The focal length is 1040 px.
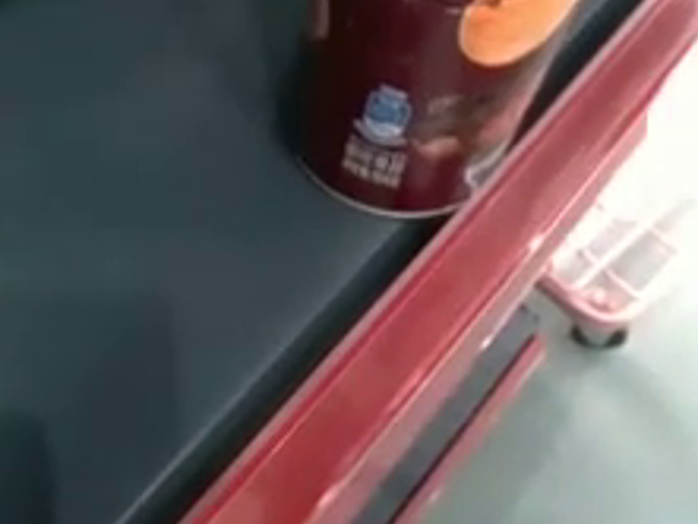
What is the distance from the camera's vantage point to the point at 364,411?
11.10 inches

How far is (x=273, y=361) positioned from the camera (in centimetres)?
25.9

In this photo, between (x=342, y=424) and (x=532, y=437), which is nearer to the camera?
(x=342, y=424)

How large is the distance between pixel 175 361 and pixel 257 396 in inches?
0.87

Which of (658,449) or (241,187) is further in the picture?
(658,449)

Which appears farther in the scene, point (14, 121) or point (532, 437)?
point (532, 437)

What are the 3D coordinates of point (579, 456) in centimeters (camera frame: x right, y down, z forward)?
(30.4, 26.0, 138.5)

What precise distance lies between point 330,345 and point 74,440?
0.231ft

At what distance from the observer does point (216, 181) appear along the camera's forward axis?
28.6 cm

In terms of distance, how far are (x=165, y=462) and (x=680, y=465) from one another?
1290mm

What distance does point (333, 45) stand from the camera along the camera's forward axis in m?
0.256

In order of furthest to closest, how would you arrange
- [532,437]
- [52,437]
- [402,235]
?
[532,437], [402,235], [52,437]

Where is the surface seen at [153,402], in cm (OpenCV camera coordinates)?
(-4.8, 3.4, 24.8)

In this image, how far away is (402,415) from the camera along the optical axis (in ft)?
0.988

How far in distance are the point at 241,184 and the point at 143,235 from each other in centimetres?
3.2

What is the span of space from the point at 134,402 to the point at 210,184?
2.69 inches

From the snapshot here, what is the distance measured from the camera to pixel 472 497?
1.321 m

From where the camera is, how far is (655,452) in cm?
141.1

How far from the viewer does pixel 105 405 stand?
24.6 centimetres

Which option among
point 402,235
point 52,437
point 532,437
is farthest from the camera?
point 532,437

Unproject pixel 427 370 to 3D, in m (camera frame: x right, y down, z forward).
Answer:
(0.023, 0.032, 0.306)

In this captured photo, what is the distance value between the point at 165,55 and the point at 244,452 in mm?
125

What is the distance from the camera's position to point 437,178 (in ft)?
0.914
